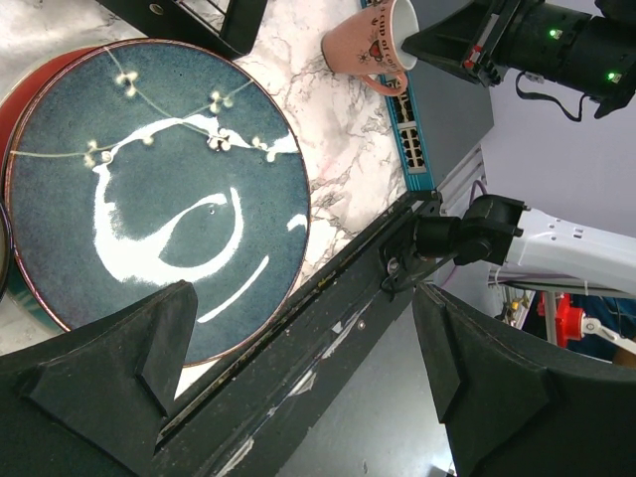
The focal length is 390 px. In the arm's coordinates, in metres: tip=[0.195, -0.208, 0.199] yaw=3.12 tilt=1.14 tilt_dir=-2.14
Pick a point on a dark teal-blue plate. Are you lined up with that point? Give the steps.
Dark teal-blue plate: pixel (157, 174)
Spot straight below the gripper: (136, 275)
Error right in the image ≈ 0.013 m
Error up in the image ≈ 0.066 m
Image right, in the arm's axes = (cos(yaw), sin(yaw)) = (cos(3.12), sin(3.12)) = (-1.000, 0.022)
Image up, in the arm's axes = (-sin(yaw), cos(yaw)) = (-0.022, -1.000)
Move = error right · image right + error up · image up = 0.013 · (-1.000, 0.022) + 0.066 · (-0.022, -1.000) = (-0.014, -0.066) m
New position = tip + move = (0.195, -0.208) + (-0.014, -0.066) = (0.181, -0.274) m
Distance to move = √((-0.014)² + (-0.066)²) = 0.067 m
Lined up (within 0.02 m)? 0.067 ≥ 0.02, so no
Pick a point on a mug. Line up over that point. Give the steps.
Mug: pixel (361, 49)
Spot straight below the gripper: (136, 275)
Error right in the image ≈ 0.215 m
Error up in the image ≈ 0.221 m
Image right, in the arm's axes = (cos(yaw), sin(yaw)) = (cos(3.12), sin(3.12)) = (-1.000, 0.022)
Image up, in the arm's axes = (-sin(yaw), cos(yaw)) = (-0.022, -1.000)
Move = error right · image right + error up · image up = 0.215 · (-1.000, 0.022) + 0.221 · (-0.022, -1.000) = (-0.220, -0.216) m
New position = tip + move = (0.195, -0.208) + (-0.220, -0.216) = (-0.025, -0.424) m
Distance to move = √((-0.220)² + (-0.216)²) = 0.308 m
Lined up already (within 0.02 m)? 0.308 ≥ 0.02, so no
